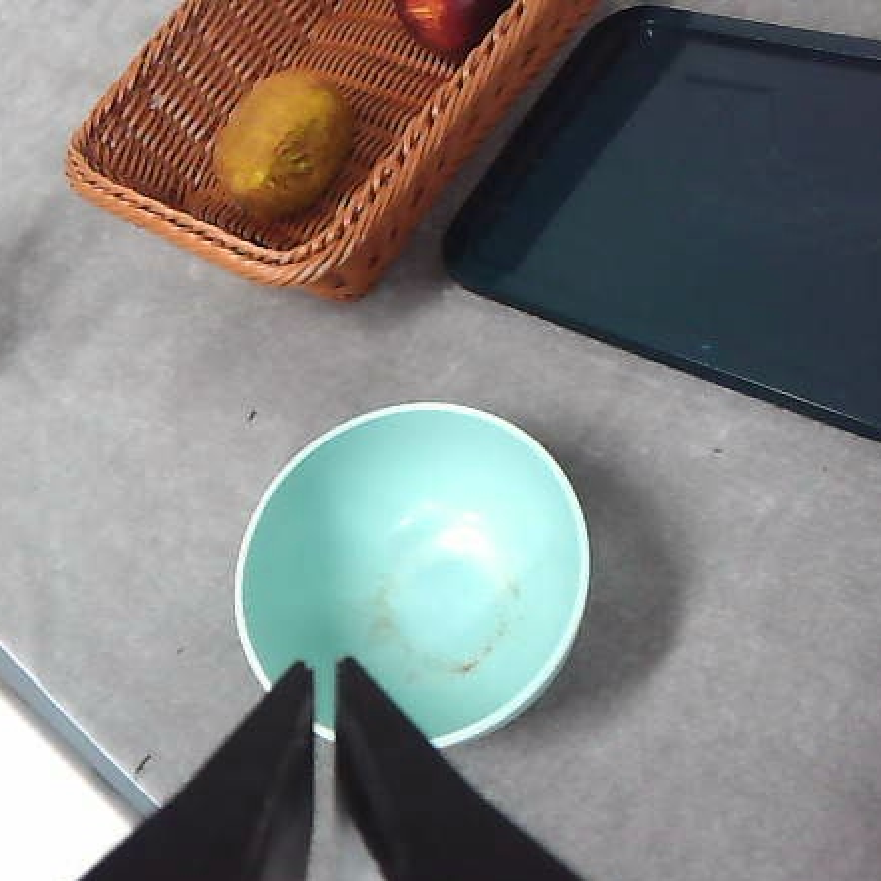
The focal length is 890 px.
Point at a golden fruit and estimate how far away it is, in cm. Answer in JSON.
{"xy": [283, 142], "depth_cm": 41.2}
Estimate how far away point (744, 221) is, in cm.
35.5
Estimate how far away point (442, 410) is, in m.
0.315
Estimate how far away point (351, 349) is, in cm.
40.8
